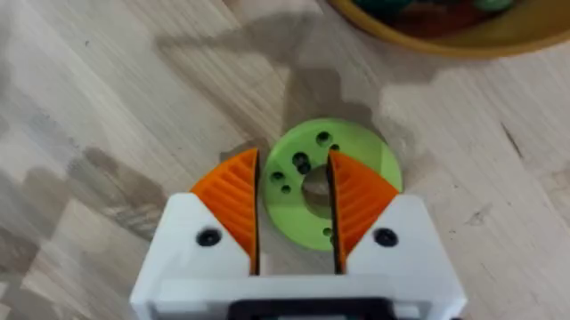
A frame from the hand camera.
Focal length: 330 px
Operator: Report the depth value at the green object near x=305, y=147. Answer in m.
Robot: ~0.195 m
